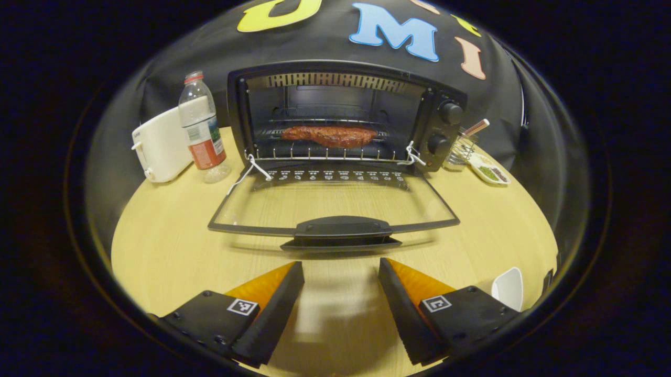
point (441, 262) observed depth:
15.1 cm
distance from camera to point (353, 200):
22.7 cm
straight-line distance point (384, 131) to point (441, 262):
27.5 cm
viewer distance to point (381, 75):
15.0 cm
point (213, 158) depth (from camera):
21.3 cm
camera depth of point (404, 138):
24.5 cm
